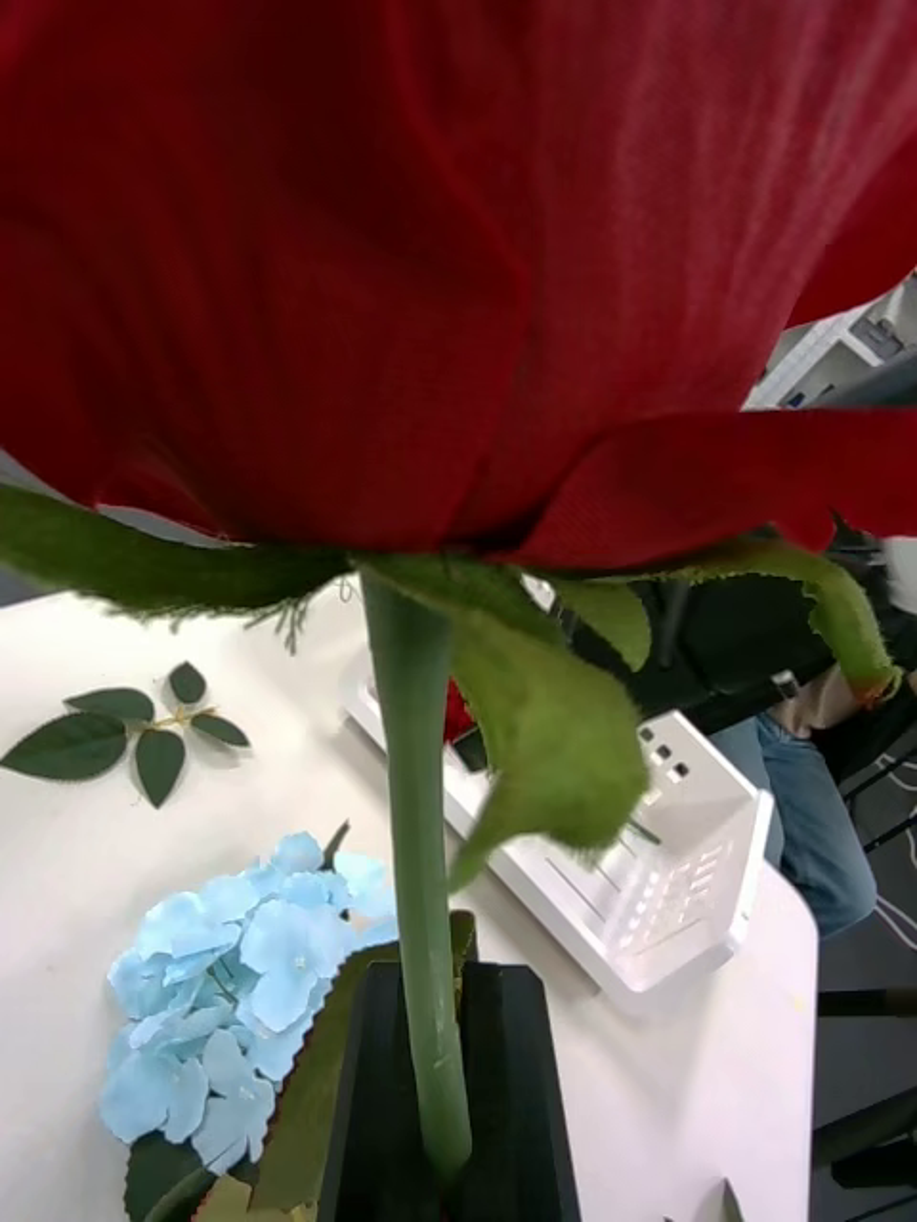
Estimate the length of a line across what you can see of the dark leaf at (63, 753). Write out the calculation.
True size ≈ 4.2 cm
Edge pixels: (63, 716), (63, 779)
Size in pixels = 779 - 716 = 63 px
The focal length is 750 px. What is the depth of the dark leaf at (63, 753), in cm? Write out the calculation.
Distance from the camera = focal length × true size / size in pixels = 750 × 4.2 / 63 = 50.0 cm
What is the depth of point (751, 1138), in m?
0.585
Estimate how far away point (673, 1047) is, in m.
0.604
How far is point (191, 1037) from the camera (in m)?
0.357
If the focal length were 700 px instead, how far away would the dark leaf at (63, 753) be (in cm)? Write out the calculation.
Distance from the camera = focal length × true size / size in pixels = 700 × 4.2 / 63 = 46.7 cm
